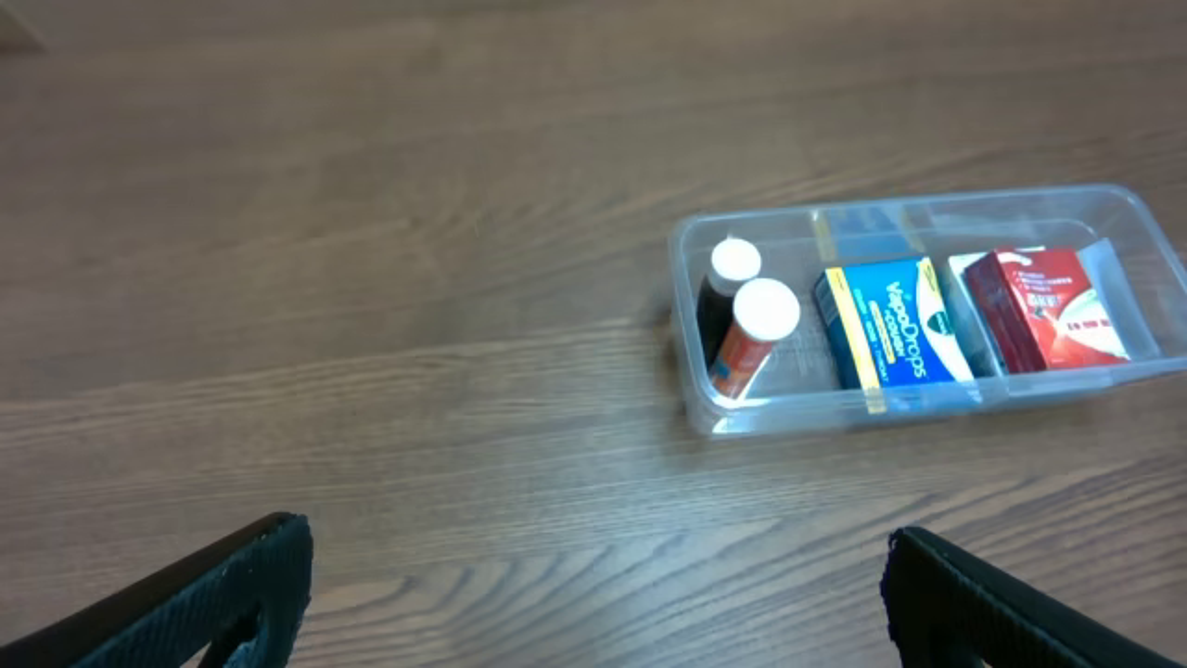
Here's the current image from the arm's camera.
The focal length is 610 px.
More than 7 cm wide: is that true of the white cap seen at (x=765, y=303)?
no
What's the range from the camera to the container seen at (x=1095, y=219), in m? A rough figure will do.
0.41 m
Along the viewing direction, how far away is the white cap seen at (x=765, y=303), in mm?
318 mm
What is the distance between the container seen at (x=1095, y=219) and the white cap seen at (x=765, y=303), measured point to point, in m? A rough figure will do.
0.28 m
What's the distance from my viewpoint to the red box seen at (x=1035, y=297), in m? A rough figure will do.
0.39 m
